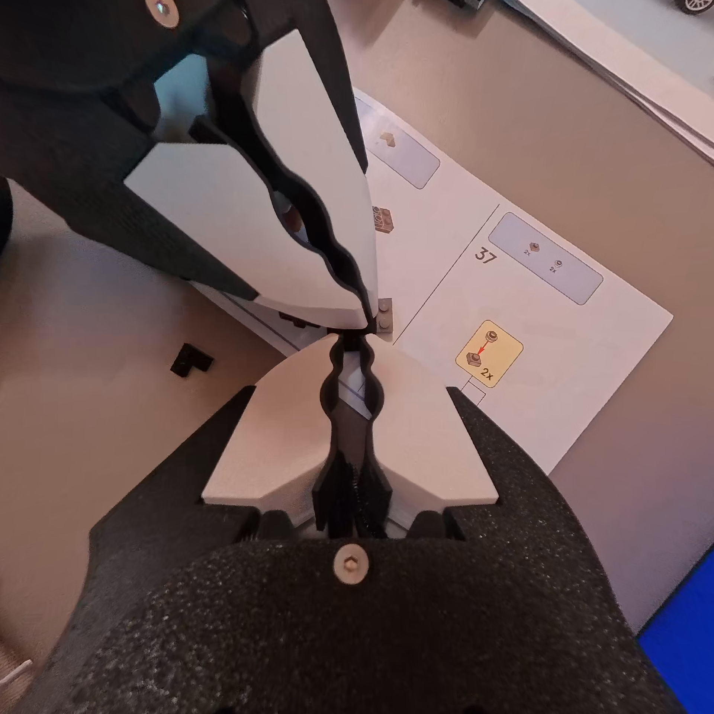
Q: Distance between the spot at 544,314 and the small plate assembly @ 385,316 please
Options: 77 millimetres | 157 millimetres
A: 77 millimetres
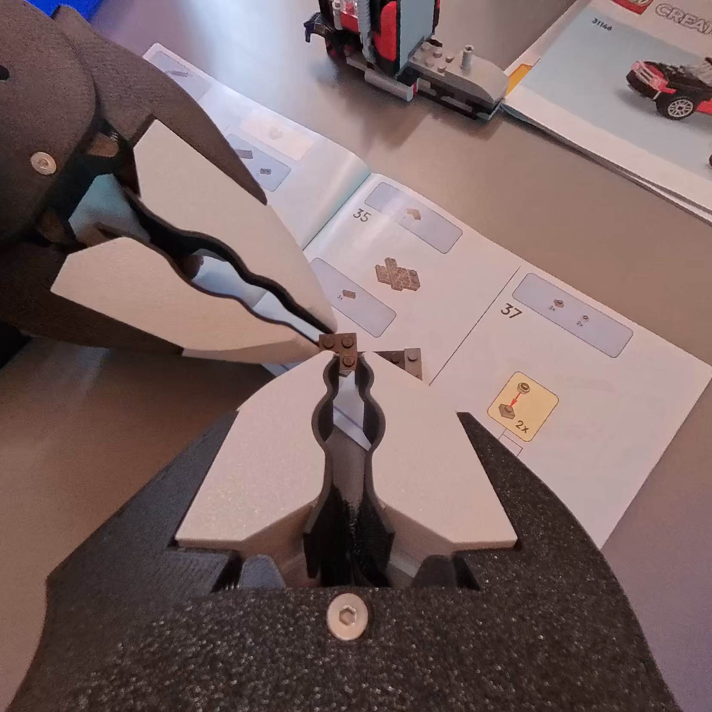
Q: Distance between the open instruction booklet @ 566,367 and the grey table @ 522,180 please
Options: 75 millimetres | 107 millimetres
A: 107 millimetres
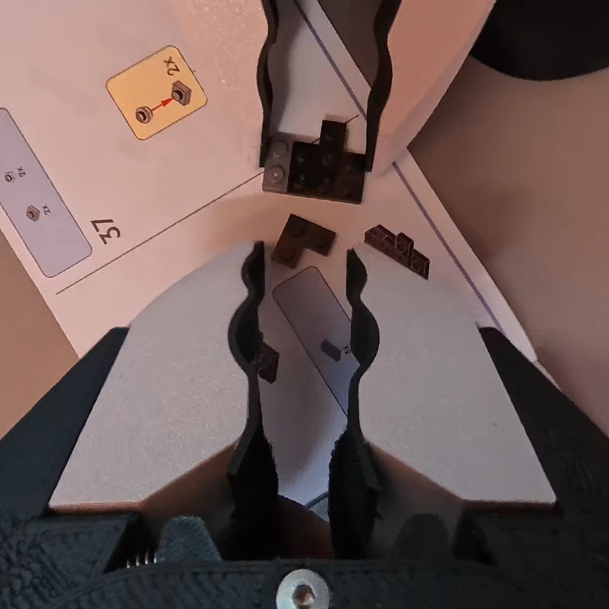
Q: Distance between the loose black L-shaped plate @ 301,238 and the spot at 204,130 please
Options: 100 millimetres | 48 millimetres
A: 48 millimetres
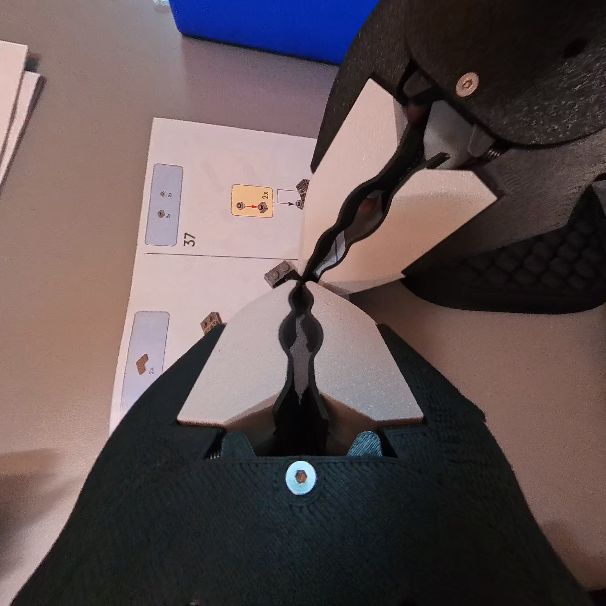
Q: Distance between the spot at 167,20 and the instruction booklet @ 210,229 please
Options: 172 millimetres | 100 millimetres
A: 172 millimetres
